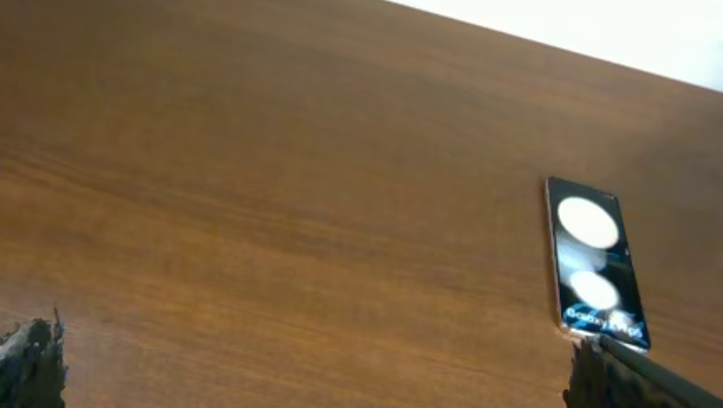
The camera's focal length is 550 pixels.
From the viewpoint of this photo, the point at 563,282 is 17.8 in away.
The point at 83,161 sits 16.3 in from the camera.
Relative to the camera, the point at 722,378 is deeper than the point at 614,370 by 13.6 in.
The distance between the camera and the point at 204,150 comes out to 17.8 in.
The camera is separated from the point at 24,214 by 14.6 in.
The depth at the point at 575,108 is 25.1 in.
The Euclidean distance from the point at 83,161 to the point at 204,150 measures 3.7 in.
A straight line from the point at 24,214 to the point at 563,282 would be 16.1 in long.
